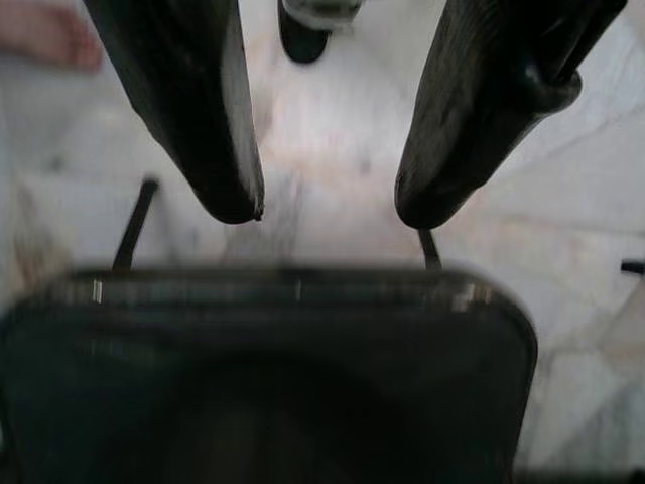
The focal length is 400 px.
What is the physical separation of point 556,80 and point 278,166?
23.21 inches

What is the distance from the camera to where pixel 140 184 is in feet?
2.05

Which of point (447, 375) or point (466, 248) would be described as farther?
point (466, 248)

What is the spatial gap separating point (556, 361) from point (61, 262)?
0.91m

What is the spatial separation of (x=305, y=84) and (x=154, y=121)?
589 millimetres

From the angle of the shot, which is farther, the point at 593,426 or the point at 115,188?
the point at 593,426

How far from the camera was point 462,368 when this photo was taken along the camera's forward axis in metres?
0.25

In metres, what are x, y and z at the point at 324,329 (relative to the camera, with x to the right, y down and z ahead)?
(0.000, 0.050, 0.235)

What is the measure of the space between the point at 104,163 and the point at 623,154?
839 mm

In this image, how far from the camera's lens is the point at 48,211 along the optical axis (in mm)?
628

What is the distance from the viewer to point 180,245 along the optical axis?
25.60 inches

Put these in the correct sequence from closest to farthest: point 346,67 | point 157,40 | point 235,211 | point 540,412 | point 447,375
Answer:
1. point 157,40
2. point 235,211
3. point 447,375
4. point 346,67
5. point 540,412

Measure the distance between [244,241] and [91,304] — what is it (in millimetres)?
429

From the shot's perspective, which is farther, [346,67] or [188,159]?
[346,67]

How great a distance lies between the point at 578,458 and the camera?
0.85 meters

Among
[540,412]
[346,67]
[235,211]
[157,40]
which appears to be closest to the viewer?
[157,40]

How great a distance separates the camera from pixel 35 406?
0.810 feet

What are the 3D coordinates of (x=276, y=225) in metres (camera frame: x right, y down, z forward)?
(-0.077, -0.032, 0.656)

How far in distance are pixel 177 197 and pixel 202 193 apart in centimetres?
59.0

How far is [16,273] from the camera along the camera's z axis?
654 millimetres

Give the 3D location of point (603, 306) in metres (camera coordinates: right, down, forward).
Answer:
(0.513, 0.113, 0.727)

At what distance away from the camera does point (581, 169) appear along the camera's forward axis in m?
0.66

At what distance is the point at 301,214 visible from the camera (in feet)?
2.15
